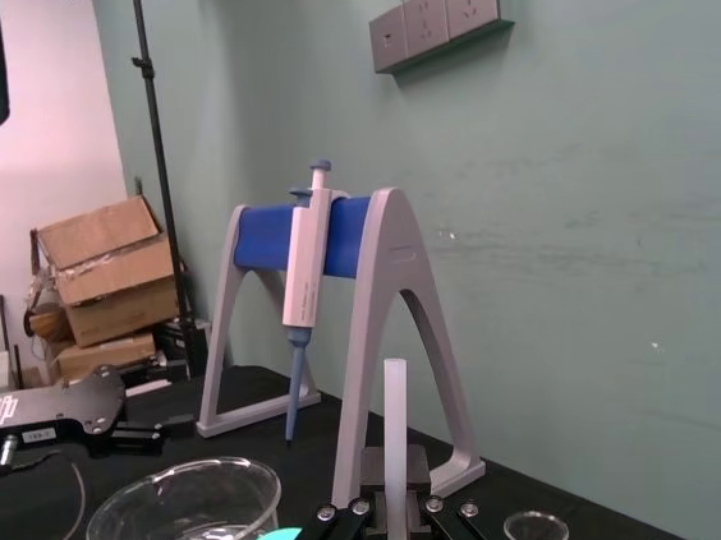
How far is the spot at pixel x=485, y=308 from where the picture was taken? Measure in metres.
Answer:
Its depth is about 0.801 metres.
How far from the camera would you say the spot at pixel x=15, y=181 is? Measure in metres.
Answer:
Looks like 2.213 metres.
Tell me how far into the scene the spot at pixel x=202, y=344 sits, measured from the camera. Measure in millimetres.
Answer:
I'd estimate 1625 millimetres.
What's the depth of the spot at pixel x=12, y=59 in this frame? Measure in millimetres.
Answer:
I'd say 2179 millimetres.
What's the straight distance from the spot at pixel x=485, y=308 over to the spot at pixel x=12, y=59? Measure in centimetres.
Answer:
Approximately 239.5 centimetres.
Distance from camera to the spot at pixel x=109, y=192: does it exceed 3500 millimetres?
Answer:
no
